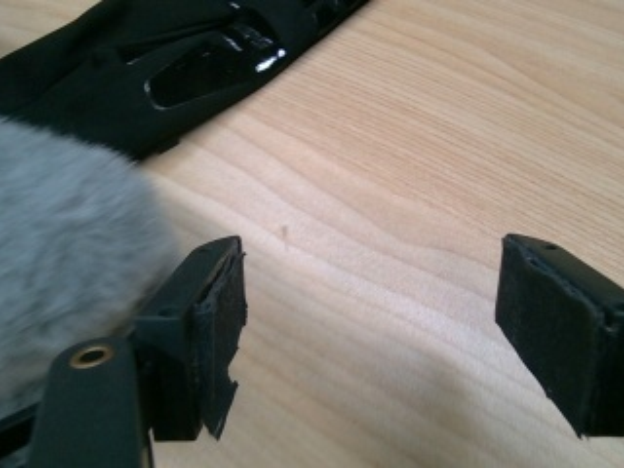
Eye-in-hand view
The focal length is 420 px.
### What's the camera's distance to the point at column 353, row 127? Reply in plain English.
Roughly 17.7 cm.

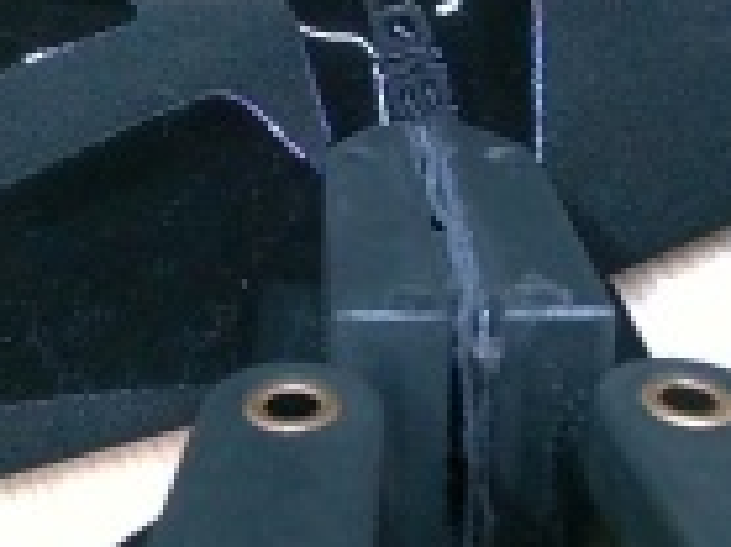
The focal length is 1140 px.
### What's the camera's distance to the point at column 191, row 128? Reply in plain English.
Roughly 13.8 cm.

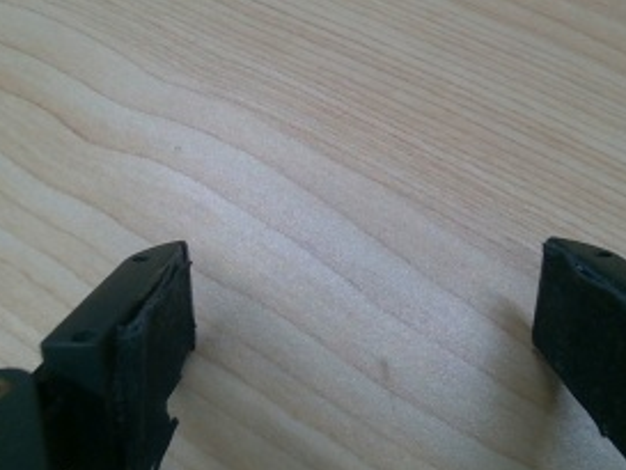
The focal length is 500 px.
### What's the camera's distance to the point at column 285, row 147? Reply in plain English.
Roughly 12.9 cm.

